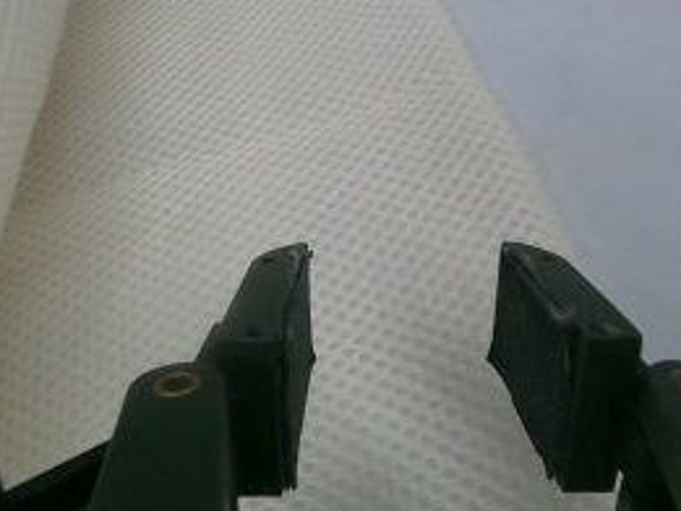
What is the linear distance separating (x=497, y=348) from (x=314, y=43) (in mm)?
131

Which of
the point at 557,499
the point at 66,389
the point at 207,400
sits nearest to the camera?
the point at 207,400

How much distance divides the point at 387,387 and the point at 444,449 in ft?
0.065

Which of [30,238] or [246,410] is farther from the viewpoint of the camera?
[30,238]

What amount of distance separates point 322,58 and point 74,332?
4.51 inches

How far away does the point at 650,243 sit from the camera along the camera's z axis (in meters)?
0.141

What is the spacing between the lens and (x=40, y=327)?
16.1 centimetres

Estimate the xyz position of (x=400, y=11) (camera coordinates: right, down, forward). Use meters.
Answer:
(0.021, -0.084, 0.197)

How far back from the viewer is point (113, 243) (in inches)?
6.72

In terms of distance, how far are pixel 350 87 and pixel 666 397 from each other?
14.3cm

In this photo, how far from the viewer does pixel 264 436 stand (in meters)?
0.074

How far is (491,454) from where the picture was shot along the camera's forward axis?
4.71 inches

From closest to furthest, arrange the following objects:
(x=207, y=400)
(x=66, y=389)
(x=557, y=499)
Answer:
(x=207, y=400)
(x=557, y=499)
(x=66, y=389)

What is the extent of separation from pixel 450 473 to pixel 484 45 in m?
0.135

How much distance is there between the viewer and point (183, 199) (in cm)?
17.4

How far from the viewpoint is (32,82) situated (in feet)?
0.548

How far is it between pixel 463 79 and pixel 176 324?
11.3 cm

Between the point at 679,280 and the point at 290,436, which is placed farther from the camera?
the point at 679,280

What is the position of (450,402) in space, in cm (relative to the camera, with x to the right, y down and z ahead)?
(2.6, 3.5, 13.1)

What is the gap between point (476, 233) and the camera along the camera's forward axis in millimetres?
150

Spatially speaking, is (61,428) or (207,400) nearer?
(207,400)

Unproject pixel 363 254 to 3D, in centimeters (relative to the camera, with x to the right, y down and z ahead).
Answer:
(0.7, 0.0, 15.3)

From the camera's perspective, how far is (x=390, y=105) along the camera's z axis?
17.7 cm
